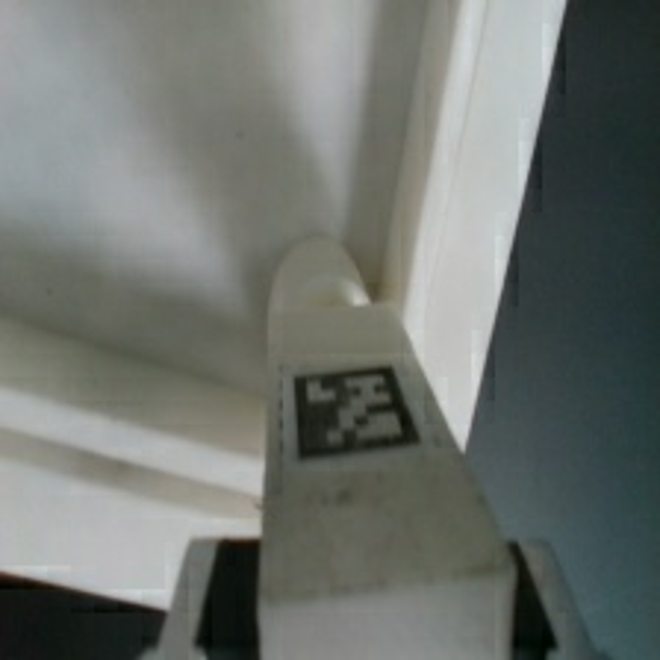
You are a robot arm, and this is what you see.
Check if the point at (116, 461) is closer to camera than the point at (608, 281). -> yes
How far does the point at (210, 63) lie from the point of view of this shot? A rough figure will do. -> The depth is 13 centimetres.
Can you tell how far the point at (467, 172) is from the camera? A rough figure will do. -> Its depth is about 13 centimetres.
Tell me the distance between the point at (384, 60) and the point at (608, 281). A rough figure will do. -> About 10 centimetres apart.
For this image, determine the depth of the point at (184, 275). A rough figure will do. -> I'd say 15 centimetres.
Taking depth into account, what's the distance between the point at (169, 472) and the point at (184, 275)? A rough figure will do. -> 3 centimetres
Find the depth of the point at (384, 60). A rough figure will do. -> It's roughly 14 centimetres from the lens.
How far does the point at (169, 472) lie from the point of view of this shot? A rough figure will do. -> It's about 13 centimetres away.
